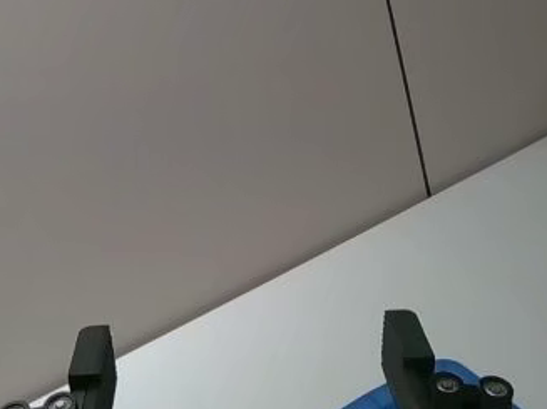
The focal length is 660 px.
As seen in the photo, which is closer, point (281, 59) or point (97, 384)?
point (97, 384)

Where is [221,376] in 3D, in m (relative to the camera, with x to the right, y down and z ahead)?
(-0.041, 0.132, 0.530)

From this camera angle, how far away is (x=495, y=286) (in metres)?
0.55

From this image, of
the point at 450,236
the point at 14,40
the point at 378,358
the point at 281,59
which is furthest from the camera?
the point at 450,236

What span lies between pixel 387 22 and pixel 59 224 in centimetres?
35.3

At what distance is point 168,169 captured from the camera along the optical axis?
56.0cm

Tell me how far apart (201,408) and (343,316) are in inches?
5.42

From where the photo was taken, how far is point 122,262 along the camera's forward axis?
0.56 m

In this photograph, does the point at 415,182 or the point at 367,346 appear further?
the point at 415,182

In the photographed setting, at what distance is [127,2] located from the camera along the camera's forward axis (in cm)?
50.3

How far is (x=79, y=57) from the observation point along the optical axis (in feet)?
1.63

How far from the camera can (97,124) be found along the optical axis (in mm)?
520

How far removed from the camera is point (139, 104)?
1.743 ft

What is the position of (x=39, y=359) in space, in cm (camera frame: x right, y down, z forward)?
(-19.6, 12.9, 55.4)

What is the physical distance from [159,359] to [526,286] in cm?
30.0

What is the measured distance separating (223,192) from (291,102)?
0.10 m

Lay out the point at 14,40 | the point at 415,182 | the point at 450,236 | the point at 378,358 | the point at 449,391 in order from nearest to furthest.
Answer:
the point at 449,391 < the point at 14,40 < the point at 378,358 < the point at 450,236 < the point at 415,182

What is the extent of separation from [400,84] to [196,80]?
8.47 inches

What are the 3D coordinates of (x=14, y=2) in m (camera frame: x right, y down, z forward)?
(-0.193, -0.150, 0.463)

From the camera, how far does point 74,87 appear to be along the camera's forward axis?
50.2cm

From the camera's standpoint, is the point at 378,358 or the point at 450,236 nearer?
the point at 378,358

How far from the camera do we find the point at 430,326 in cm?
53.0

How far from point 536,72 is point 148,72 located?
0.44 m
